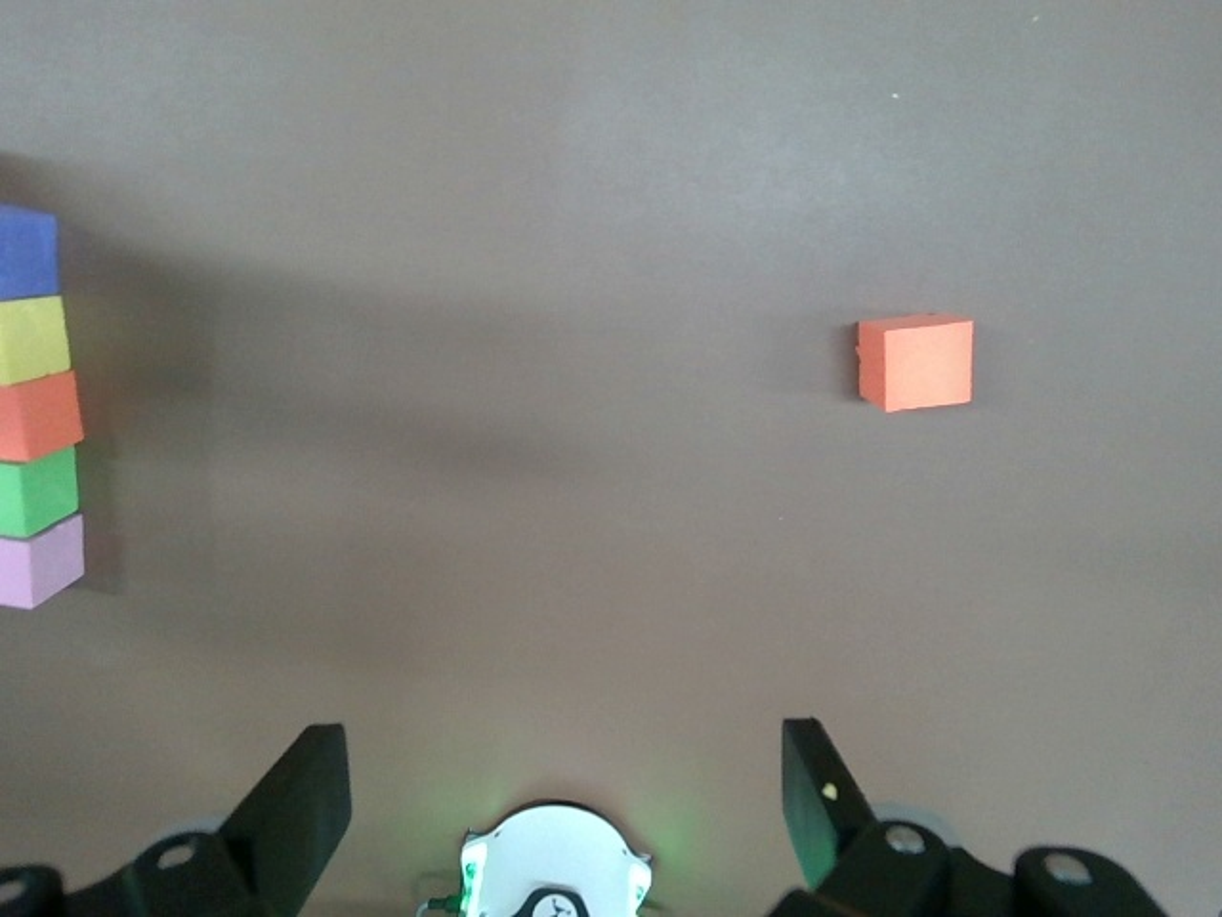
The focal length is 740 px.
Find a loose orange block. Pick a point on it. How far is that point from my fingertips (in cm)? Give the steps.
Where the fingertips would meet: at (566, 730), depth ≈ 16.4 cm
Loose orange block: at (917, 363), depth ≈ 52.0 cm
Ahead = object depth − fingertip depth = 52.0 − 16.4 = 35.6 cm
Right of the fingertips ≈ 22.4 cm
Down from the fingertips ≈ -12.9 cm
Distance = √(ahead² + right² + down²) = √(35.6² + 22.4² + (-12.9)²) = 44.0 cm
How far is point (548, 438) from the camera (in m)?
0.601
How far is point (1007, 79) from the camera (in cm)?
51.7
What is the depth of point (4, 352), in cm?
51.7
